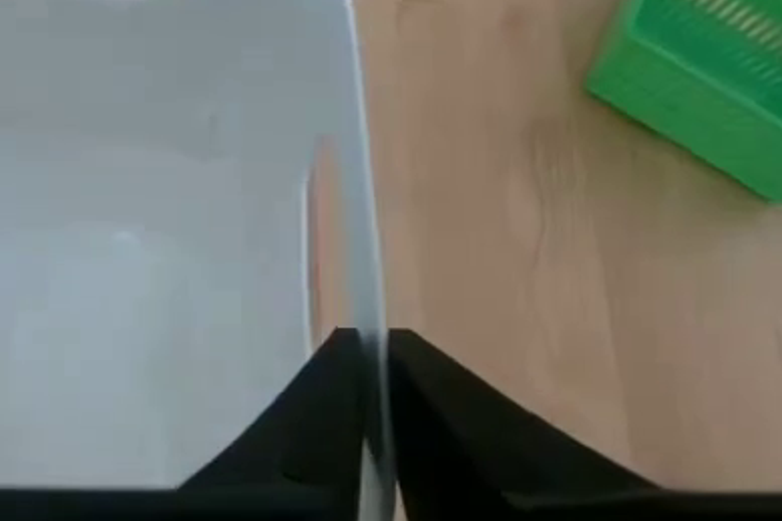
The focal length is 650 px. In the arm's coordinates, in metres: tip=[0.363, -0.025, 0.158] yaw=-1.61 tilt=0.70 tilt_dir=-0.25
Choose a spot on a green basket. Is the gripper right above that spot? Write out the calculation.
Green basket: at (762, 59)
Spot straight below the gripper: (263, 412)
Offset right in the picture ≈ 0.279 m
Offset up in the picture ≈ 0.198 m
Picture right, in the arm's axes = (cos(yaw), sin(yaw)) = (cos(-1.61), sin(-1.61)) = (-0.039, -0.999)
Picture up, in the arm's axes = (-sin(yaw), cos(yaw)) = (0.999, -0.039)
Move = offset right × picture right + offset up × picture up = 0.279 × (-0.039, -0.999) + 0.198 × (0.999, -0.039) = (0.187, -0.286) m
Target = tip + move = (0.363, -0.025) + (0.187, -0.286) = (0.550, -0.311) m
Distance to move = √(0.187² + (-0.286)²) = 0.342 m
Lined up (within 0.02 m)? 0.342 ≥ 0.02, so no
